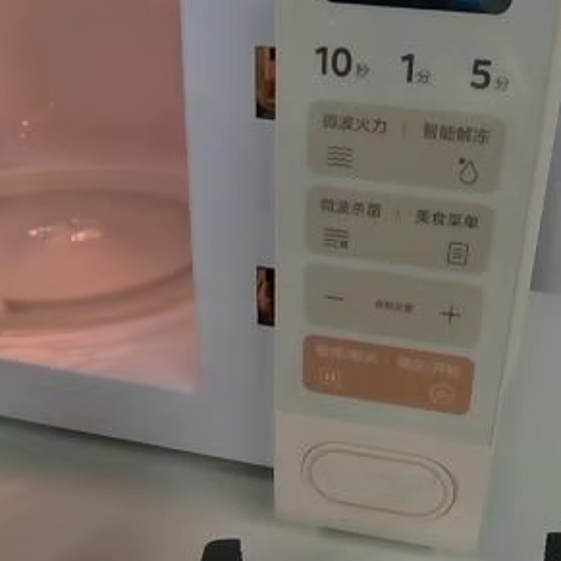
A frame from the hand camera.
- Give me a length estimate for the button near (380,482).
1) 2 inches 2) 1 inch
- 1) 2 inches
